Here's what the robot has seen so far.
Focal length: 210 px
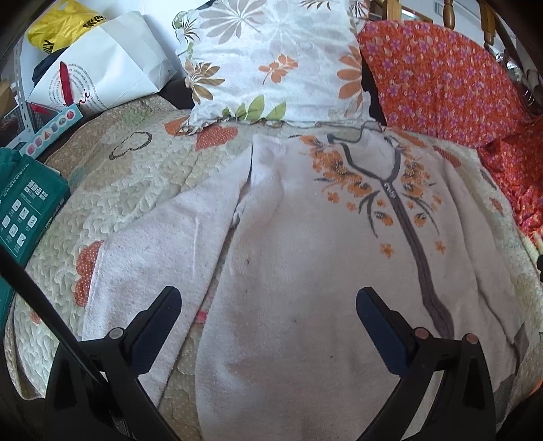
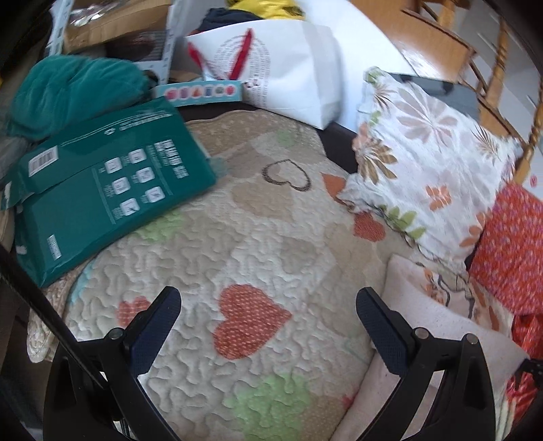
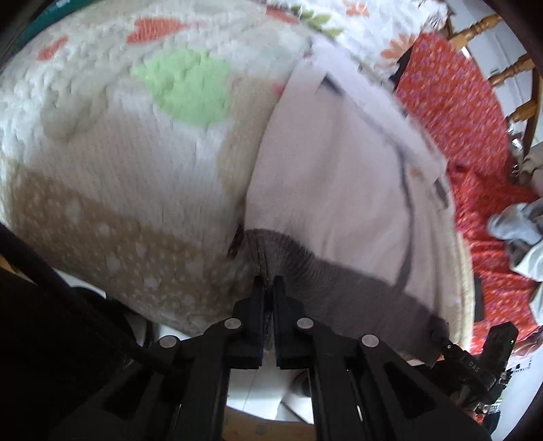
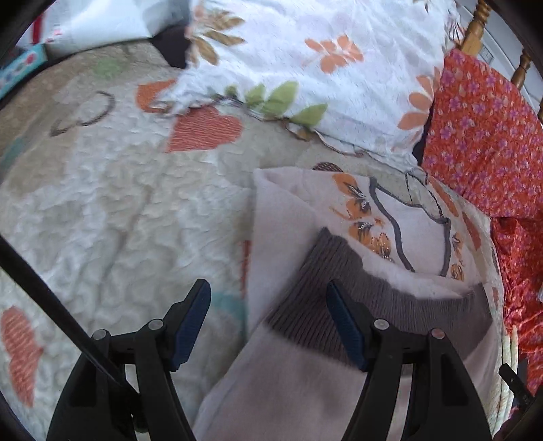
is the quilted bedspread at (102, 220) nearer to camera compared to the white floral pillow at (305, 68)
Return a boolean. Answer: true
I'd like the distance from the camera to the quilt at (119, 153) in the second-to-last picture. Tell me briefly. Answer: 3.7 inches or so.
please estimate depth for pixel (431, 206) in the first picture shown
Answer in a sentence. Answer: I'd estimate 9.3 inches.
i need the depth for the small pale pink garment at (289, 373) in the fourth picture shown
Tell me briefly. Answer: 3.7 inches, roughly.
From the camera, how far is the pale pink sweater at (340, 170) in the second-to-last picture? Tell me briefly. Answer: 6.9 inches.
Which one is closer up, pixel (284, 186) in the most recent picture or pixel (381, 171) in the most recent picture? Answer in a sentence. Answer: Pixel (284, 186) in the most recent picture is closest.
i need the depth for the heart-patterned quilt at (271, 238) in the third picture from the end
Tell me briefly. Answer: 12.1 inches or so.
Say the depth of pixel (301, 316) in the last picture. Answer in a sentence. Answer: That's 4.3 inches.
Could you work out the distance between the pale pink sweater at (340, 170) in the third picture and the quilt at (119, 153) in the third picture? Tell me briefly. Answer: Estimated: 6.8 inches.
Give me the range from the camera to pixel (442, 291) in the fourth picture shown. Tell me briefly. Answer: Roughly 6.3 inches.
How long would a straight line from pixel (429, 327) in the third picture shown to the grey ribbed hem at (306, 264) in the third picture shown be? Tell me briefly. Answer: Straight line: 9.8 inches.
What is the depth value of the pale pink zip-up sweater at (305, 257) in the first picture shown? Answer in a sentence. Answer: I'd say 8.1 inches.
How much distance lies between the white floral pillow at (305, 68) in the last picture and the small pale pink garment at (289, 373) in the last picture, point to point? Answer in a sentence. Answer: That's roughly 11.8 inches.
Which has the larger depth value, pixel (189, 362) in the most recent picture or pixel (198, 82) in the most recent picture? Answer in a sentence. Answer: Pixel (198, 82) in the most recent picture, it's more distant.
